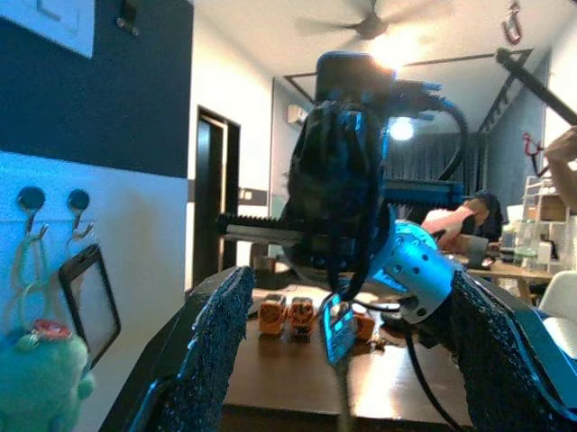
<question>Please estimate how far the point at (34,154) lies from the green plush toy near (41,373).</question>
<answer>17.0 centimetres</answer>
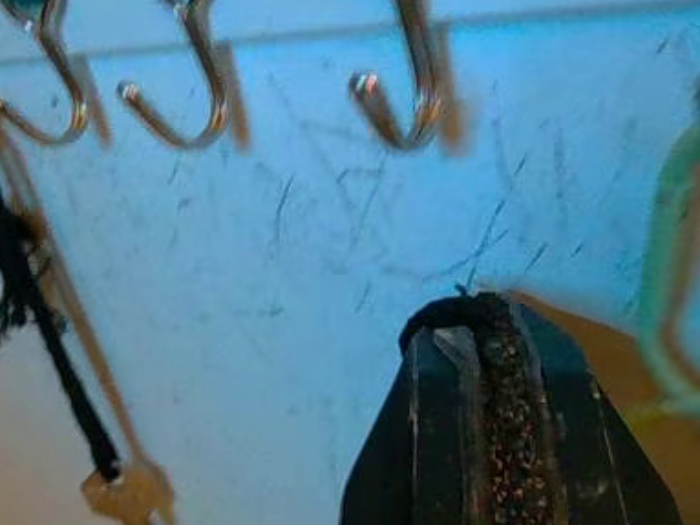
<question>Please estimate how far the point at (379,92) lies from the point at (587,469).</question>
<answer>6.4 centimetres</answer>
